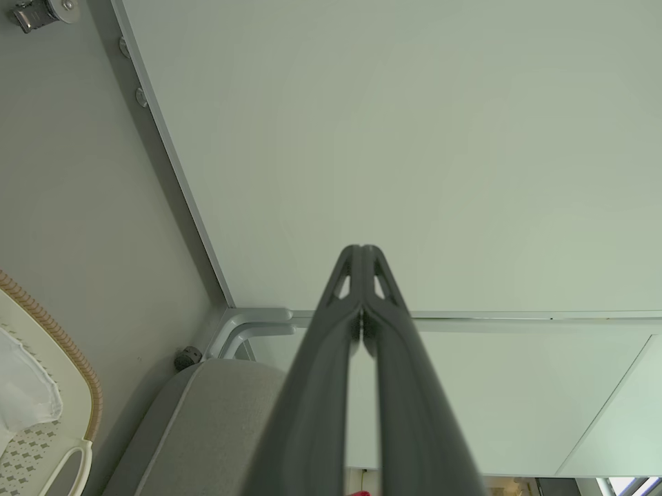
In this image, the depth of pixel column 214, row 284 is roughly 101 centimetres.
As for pixel column 328, row 152 and pixel column 48, row 457, the farther away is pixel column 328, row 152.
Pixel column 304, row 260 is at a depth of 83 centimetres.
The distance from the camera to pixel column 573, row 273 comes out to 74 centimetres.
Measured point to point, pixel column 48, row 457 and pixel column 252, row 164 are 54 centimetres apart.
Pixel column 252, row 164 has a depth from the camera of 69 centimetres.
